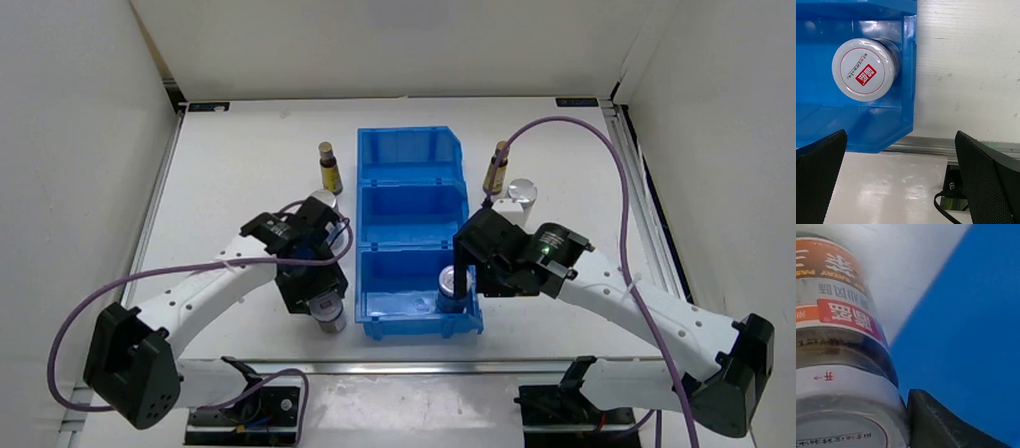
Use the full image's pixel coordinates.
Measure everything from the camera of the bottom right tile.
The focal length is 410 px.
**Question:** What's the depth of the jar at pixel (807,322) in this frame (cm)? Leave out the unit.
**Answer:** 13.4

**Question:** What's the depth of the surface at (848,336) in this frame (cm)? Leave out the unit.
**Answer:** 13.6

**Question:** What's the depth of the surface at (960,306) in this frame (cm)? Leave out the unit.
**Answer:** 19.6

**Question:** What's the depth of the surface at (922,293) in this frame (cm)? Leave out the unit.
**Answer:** 22.8

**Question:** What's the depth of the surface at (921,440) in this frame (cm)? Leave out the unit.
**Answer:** 12.3

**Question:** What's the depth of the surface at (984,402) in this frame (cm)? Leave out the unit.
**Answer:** 16.5

